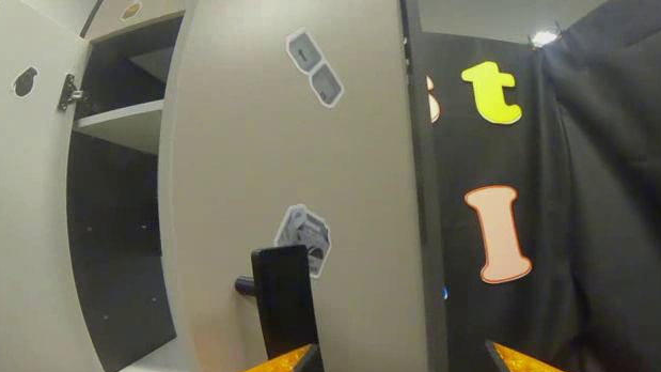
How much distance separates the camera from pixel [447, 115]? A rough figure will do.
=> 0.97 m.
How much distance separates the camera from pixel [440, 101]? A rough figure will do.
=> 0.98 m.
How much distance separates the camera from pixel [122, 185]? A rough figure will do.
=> 0.56 m.
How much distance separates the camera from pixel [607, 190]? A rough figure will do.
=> 0.73 m.
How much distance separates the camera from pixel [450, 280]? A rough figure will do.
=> 0.83 m.
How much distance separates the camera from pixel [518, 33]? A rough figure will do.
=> 1.19 m.
